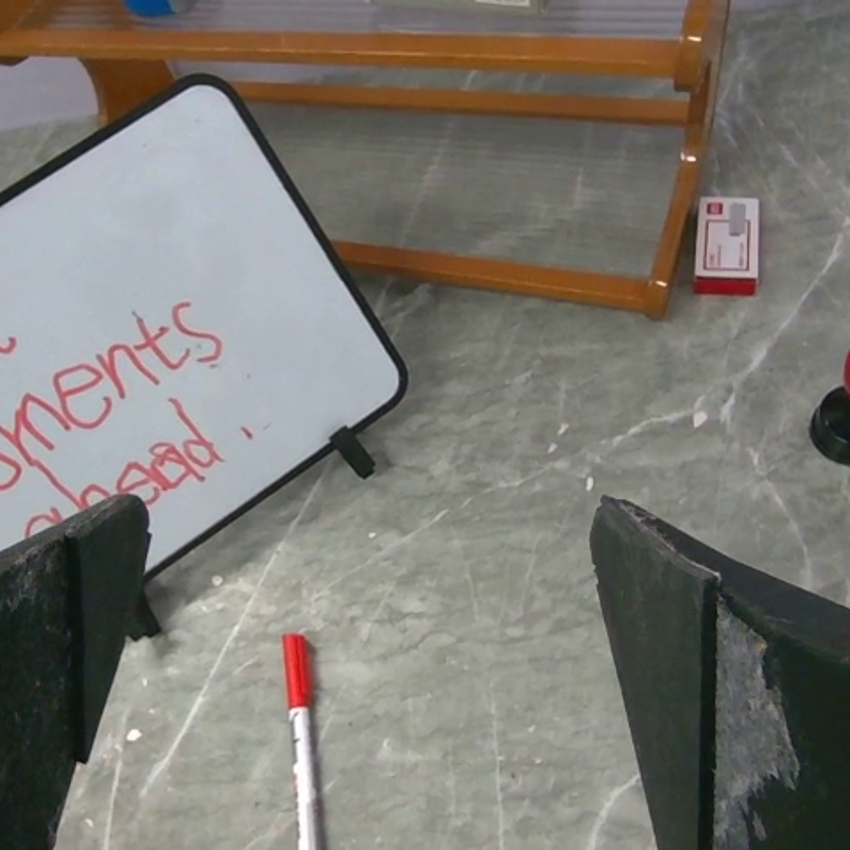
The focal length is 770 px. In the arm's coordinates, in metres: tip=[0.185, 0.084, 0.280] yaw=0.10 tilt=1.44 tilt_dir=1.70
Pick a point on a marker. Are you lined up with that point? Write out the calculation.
Marker: pixel (298, 664)
Spot straight below the gripper: (510, 751)
Offset right in the picture ≈ -0.109 m
Offset up in the picture ≈ 0.045 m
Picture right, in the arm's axes = (cos(yaw), sin(yaw)) = (cos(0.10), sin(0.10)) = (0.995, 0.100)
Picture up, in the arm's axes = (-sin(yaw), cos(yaw)) = (-0.100, 0.995)
Move = offset right * picture right + offset up * picture up = -0.109 * (0.995, 0.100) + 0.045 * (-0.100, 0.995) = (-0.113, 0.034) m
Target = tip + move = (0.185, 0.084) + (-0.113, 0.034) = (0.072, 0.118) m
Length of the move = sqrt((-0.113)^2 + 0.034^2) = 0.118 m
Lined up (within 0.02 m)? 0.118 >= 0.02, so no
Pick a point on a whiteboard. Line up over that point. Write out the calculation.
Whiteboard: pixel (121, 340)
Spot straight below the gripper: (510, 751)
Offset right in the picture ≈ -0.179 m
Offset up in the picture ≈ 0.188 m
Picture right, in the arm's axes = (cos(yaw), sin(yaw)) = (cos(0.10), sin(0.10)) = (0.995, 0.100)
Picture up, in the arm's axes = (-sin(yaw), cos(yaw)) = (-0.100, 0.995)
Move = offset right * picture right + offset up * picture up = -0.179 * (0.995, 0.100) + 0.188 * (-0.100, 0.995) = (-0.197, 0.169) m
Target = tip + move = (0.185, 0.084) + (-0.197, 0.169) = (-0.012, 0.253) m
Length of the move = sqrt((-0.197)^2 + 0.169^2) = 0.260 m
Already lined up (within 0.02 m)? 0.260 >= 0.02, so no
